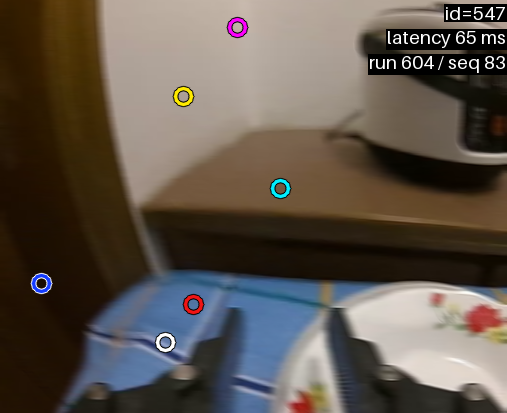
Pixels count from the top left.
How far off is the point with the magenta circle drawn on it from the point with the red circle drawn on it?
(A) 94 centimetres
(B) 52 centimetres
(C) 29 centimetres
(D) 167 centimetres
(B)
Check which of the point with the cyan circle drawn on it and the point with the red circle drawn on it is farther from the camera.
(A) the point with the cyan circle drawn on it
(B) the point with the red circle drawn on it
(A)
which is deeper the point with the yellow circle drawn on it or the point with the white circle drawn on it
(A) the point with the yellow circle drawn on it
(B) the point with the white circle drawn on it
(A)
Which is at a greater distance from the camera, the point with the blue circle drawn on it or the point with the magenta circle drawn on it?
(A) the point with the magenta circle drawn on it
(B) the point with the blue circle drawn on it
(A)
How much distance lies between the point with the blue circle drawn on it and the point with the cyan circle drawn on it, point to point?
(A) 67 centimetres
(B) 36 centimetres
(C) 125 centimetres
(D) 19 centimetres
(B)
